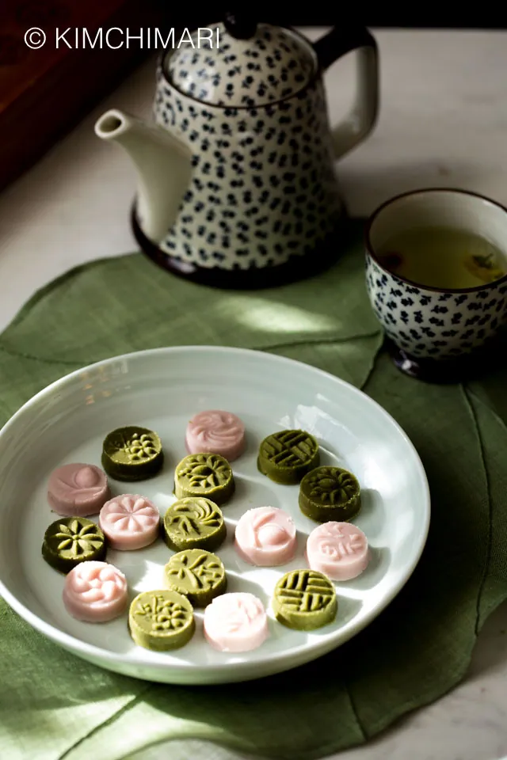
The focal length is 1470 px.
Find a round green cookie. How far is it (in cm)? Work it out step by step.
Position in the image: (304, 600)
Opposite edges: (273, 594), (337, 606)
Apparent span = sqrt((337 - 273)**2 + (606 - 594)**2) = 65 px
Actual span ~ 3.0 cm
Distance = focal length * actual span / apparent span = 1470 * 3.0 / 65 = 67.8 cm
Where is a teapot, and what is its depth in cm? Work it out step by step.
Position in the image: (245, 151)
Opposite edges: (188, 277), (297, 32)
Apparent span = sqrt((297 - 188)**2 + (277 - 32)**2) = 268 px
Actual span ~ 15.3 cm
Distance = focal length * actual span / apparent span = 1470 * 15.3 / 268 = 83.9 cm
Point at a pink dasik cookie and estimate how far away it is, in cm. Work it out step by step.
Position in the image: (95, 592)
Opposite edges: (63, 591), (127, 592)
Apparent span = sqrt((127 - 63)**2 + (592 - 591)**2) = 64 px
Actual span ~ 3.0 cm
Distance = focal length * actual span / apparent span = 1470 * 3.0 / 64 = 68.9 cm
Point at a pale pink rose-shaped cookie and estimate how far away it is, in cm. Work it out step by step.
Position in the image: (235, 622)
Opposite edges: (204, 623), (267, 622)
Apparent span = sqrt((267 - 204)**2 + (623 - 622)**2) = 63 px
Actual span ~ 2.9 cm
Distance = focal length * actual span / apparent span = 1470 * 2.9 / 63 = 67.7 cm
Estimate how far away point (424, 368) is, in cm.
82.4
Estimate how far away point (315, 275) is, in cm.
89.0
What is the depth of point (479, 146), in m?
0.997
